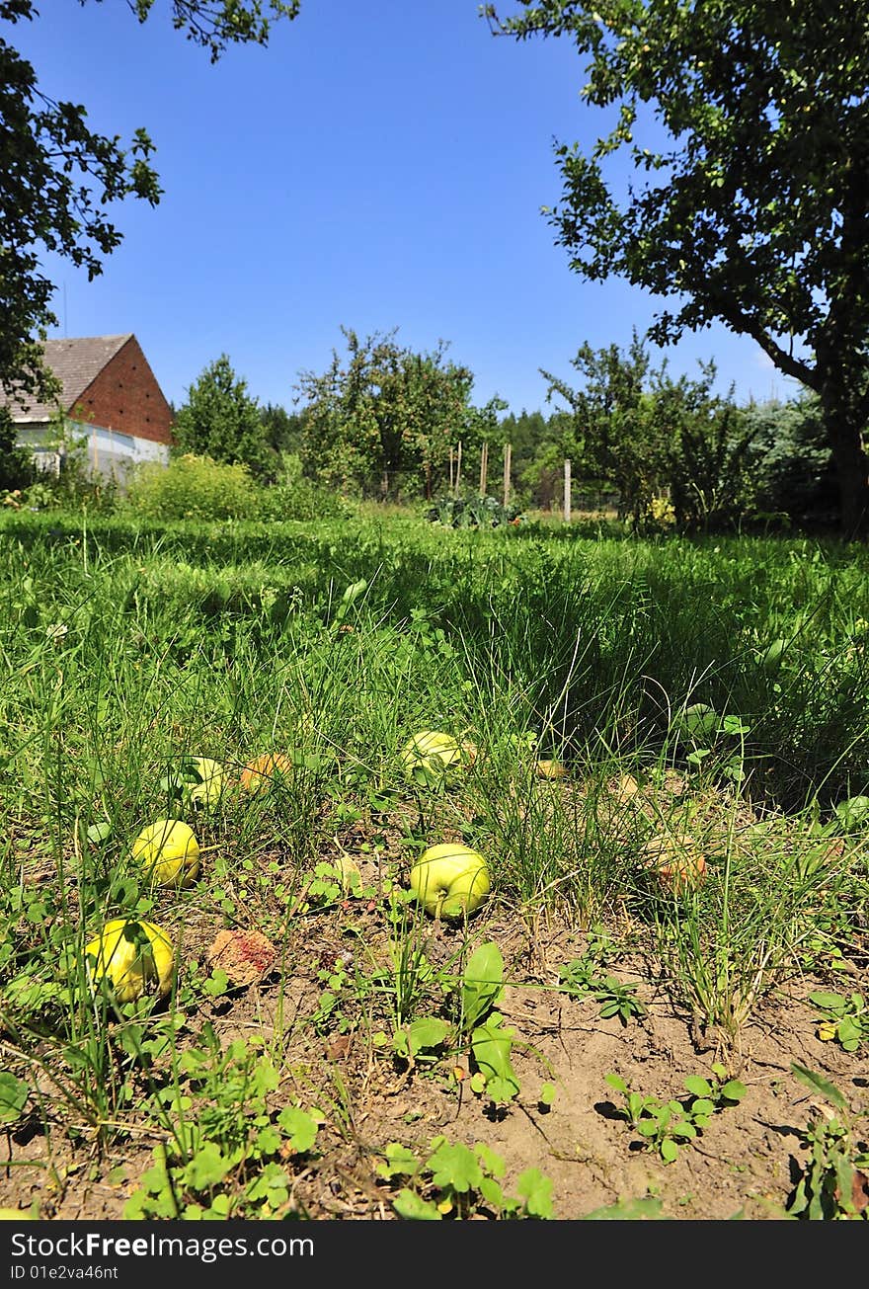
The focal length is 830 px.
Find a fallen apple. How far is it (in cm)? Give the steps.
Location: (131, 958)
Opposite edges: (91, 939), (170, 976)
Size in pixels = √((170 - 91)² + (976 - 939)²) = 87 px
Physical size ≈ 6.5 cm
Distance = focal length · physical size / size in pixels = 830 · 6.5 / 87 = 62.0 cm
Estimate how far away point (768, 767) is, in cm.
72.7
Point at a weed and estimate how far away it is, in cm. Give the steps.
Location: (460, 1183)
Opposite edges: (378, 1170), (551, 1199)
Size in pixels = √((551 - 378)² + (1199 - 1170)²) = 175 px
Physical size ≈ 12.1 cm
Distance = focal length · physical size / size in pixels = 830 · 12.1 / 175 = 57.4 cm
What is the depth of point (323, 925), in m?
0.655
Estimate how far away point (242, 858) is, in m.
0.677
